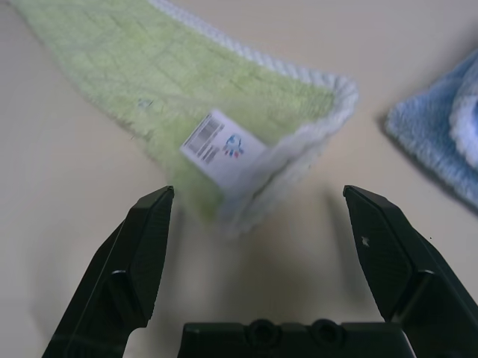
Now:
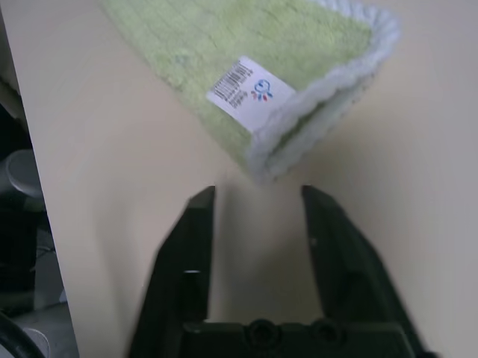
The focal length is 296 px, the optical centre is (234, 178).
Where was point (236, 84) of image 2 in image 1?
[208, 139]
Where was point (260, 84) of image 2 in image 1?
[232, 139]
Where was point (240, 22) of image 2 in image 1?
[206, 81]
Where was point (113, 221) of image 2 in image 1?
[69, 287]
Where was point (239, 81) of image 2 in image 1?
[211, 136]
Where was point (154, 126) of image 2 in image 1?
[118, 179]
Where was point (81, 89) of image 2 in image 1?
[26, 140]
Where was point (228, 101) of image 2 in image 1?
[201, 157]
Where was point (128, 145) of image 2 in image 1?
[86, 199]
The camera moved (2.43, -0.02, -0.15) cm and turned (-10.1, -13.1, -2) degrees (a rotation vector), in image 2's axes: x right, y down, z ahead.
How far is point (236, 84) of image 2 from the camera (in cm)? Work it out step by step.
Same point in image 1: (208, 139)
Lens distortion: small
With the camera's turn undone = (208, 139) rotated by (10.1, 13.1, 2) degrees = (279, 84)
Shift in x = 279 − 236 = 43 px
Pixels from centre = 279 − 234 = 45 px
Depth = (focal length × move right − pixels from centre × move ahead) ÷ shift = (296 × 2.43 − 45 × (-0.15)) ÷ 43 = (719.28 − (-6.75)) ÷ 43 = 726.03 ÷ 43 = 16.9 cm
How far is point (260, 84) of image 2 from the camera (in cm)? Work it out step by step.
Same point in image 1: (232, 139)
Lens distortion: small
With the camera's turn undone = (232, 139) rotated by (10.1, 13.1, 2) degrees = (305, 83)
Shift in x = 305 − 260 = 45 px
Pixels from centre = 305 − 234 = 71 px
Depth = (focal length × move right − pixels from centre × move ahead) ÷ shift = (296 × 2.43 − 71 × (-0.15)) ÷ 45 = (719.28 − (-10.65)) ÷ 45 = 729.93 ÷ 45 = 16.2 cm
